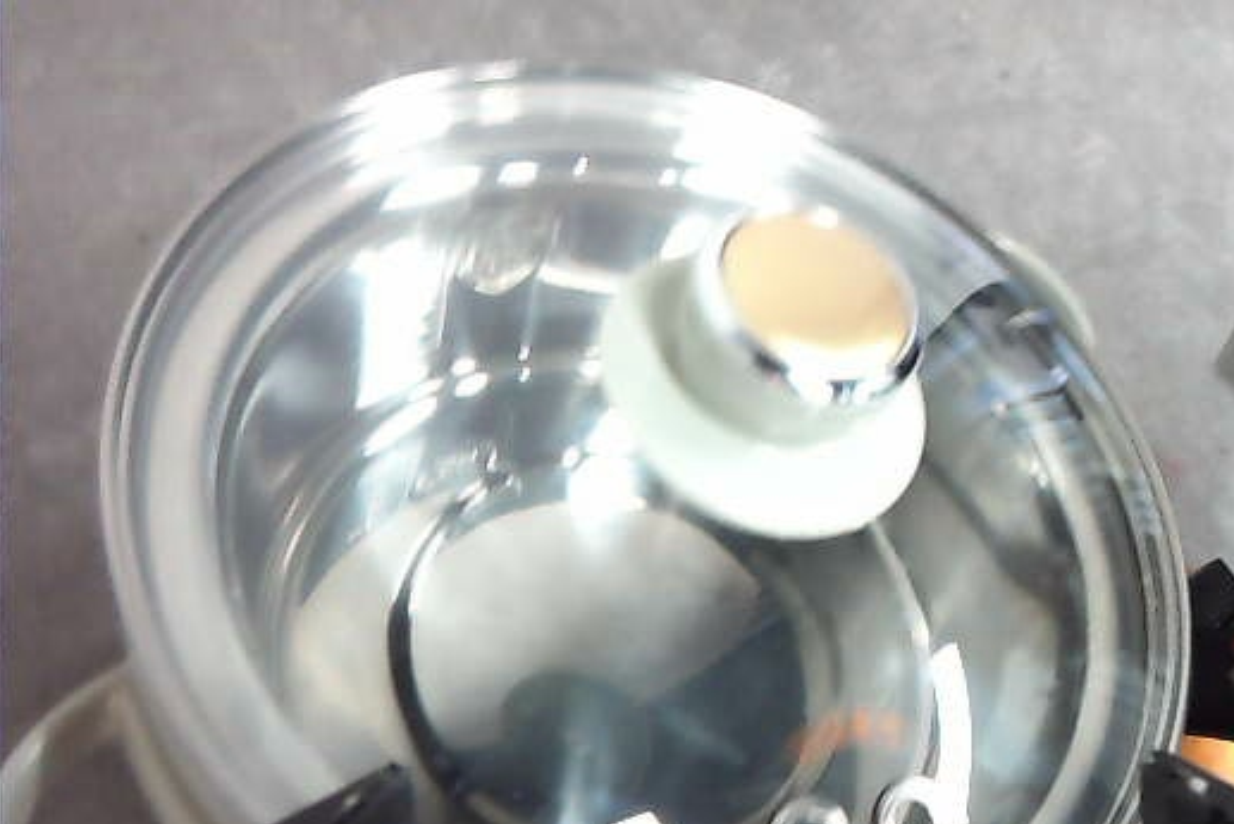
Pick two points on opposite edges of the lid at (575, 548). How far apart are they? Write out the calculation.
Real size ≈ 23.9 cm
Opposite edges: (107, 533), (1179, 569)
Size in pixels = √((1179 − 107)² + (569 − 533)²) = 1073 px
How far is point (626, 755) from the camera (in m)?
0.317
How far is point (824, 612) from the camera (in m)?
0.358
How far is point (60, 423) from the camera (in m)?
0.345
